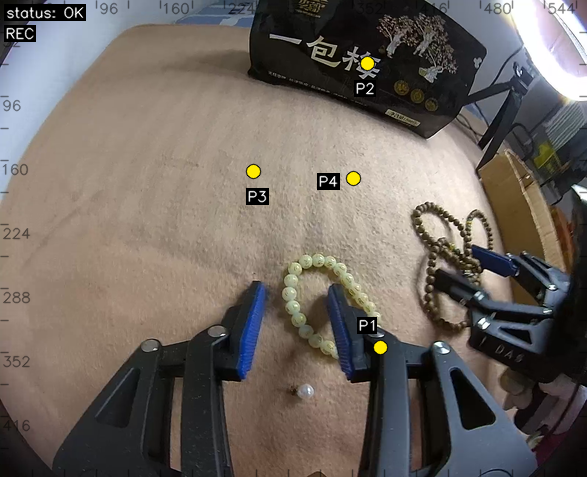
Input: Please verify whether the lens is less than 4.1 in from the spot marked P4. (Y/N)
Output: N
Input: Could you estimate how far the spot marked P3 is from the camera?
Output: roughly 5.8 in
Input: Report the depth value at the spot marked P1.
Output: roughly 2.6 in
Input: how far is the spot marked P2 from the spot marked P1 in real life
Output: roughly 9.2 in
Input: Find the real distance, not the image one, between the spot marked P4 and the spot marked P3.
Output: roughly 3.0 in
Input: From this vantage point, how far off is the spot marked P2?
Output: roughly 6.6 in
